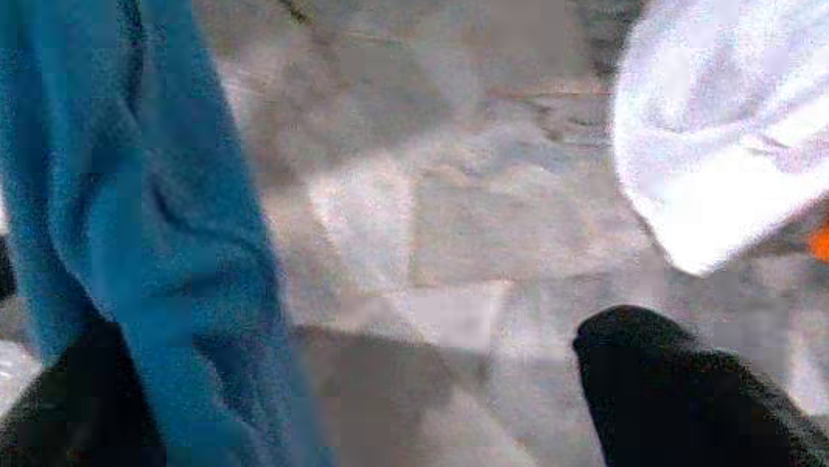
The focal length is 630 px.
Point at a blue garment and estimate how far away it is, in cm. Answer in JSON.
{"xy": [80, 64], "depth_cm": 7.6}
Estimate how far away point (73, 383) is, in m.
0.069
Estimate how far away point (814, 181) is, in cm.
65.8
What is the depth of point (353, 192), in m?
0.851
